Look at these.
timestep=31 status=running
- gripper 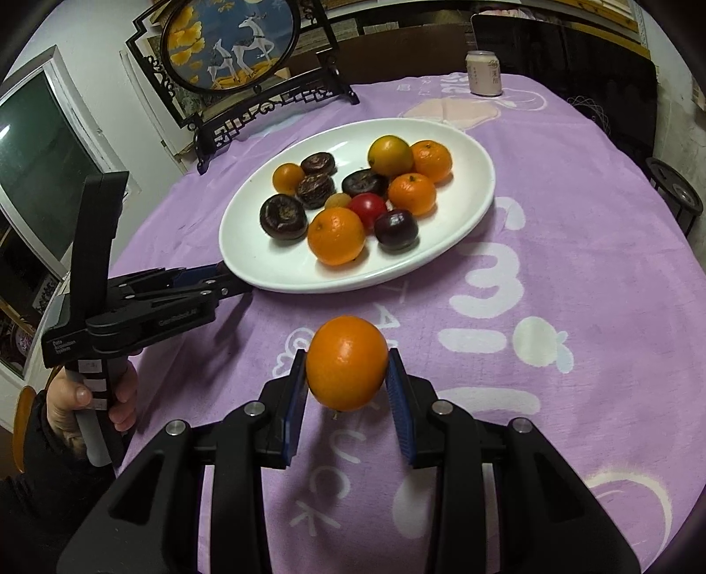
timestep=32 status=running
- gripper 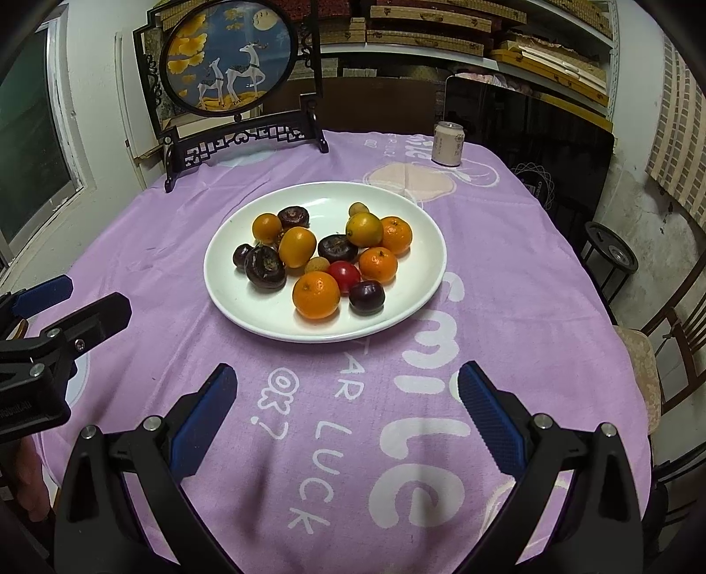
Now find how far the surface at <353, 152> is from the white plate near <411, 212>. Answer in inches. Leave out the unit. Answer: 12.8
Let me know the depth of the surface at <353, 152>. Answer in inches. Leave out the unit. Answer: 22.1
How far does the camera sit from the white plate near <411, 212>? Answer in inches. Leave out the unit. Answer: 12.8
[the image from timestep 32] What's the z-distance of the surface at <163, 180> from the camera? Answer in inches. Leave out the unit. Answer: 21.5
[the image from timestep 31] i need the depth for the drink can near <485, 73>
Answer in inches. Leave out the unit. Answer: 12.9
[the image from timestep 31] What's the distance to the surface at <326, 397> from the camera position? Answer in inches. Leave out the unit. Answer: 4.0
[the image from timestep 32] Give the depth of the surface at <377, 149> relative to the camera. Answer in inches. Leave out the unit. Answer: 22.5
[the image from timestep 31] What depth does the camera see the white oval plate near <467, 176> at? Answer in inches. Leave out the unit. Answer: 8.2
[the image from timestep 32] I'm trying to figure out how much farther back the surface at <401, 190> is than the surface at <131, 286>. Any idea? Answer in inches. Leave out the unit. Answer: 5.5
